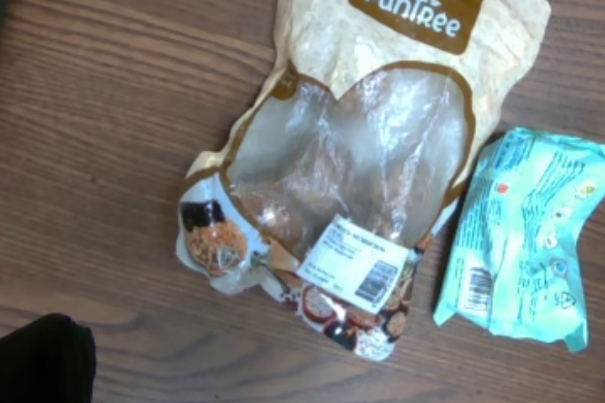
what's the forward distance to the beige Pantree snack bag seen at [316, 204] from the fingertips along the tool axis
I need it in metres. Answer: 0.166 metres
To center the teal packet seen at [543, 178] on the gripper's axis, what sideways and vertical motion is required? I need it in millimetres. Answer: Right: 104 millimetres / down: 66 millimetres
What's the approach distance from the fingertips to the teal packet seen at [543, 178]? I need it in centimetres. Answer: 18.1 centimetres
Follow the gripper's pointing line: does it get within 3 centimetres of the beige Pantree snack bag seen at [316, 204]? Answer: No
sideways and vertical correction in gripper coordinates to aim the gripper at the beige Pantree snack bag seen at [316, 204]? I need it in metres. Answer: Left: 0.014 metres / down: 0.072 metres
